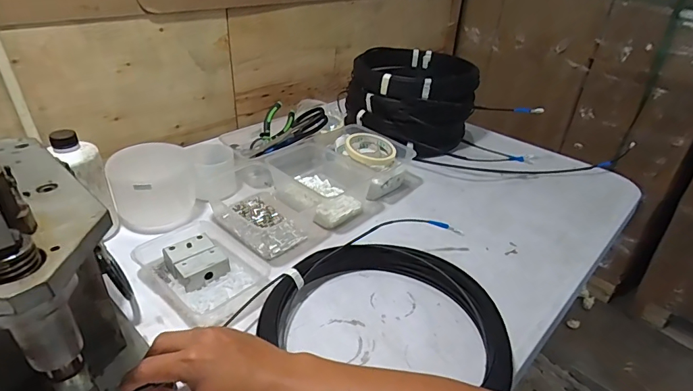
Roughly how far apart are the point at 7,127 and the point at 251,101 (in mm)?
530

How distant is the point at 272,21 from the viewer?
1.053 metres

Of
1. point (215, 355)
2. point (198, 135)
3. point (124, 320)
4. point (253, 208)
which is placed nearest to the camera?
point (215, 355)

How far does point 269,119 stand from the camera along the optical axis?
2.700 ft

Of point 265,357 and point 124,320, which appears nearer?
point 265,357

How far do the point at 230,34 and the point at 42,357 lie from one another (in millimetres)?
863

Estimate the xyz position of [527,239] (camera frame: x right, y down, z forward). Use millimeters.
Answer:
(289, 71, 663)

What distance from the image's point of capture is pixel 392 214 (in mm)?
714

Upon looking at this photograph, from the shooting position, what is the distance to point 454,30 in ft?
5.226

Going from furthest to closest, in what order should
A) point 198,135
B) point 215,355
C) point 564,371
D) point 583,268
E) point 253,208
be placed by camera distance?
point 564,371
point 198,135
point 253,208
point 583,268
point 215,355

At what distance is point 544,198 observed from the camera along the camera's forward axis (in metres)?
0.754

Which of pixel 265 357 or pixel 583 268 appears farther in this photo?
pixel 583 268

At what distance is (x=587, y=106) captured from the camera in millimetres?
1385

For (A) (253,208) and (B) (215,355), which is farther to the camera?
(A) (253,208)

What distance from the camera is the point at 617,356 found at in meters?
1.329

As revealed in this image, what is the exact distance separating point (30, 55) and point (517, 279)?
0.891 meters

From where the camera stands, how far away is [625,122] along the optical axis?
4.308ft

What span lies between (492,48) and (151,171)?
131.2 cm

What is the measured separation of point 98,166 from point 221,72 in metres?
0.510

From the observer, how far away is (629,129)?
4.357 feet

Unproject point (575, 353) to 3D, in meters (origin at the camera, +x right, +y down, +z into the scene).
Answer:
(0.723, 0.499, 1.314)

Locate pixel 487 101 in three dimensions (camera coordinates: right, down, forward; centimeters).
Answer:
(54.7, -36.3, 161.3)

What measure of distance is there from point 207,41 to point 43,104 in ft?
1.170
